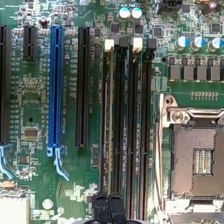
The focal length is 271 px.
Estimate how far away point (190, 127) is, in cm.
20.9
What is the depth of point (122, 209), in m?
0.138
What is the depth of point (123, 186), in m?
0.208
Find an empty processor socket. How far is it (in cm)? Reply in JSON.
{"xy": [206, 159], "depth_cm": 21.0}
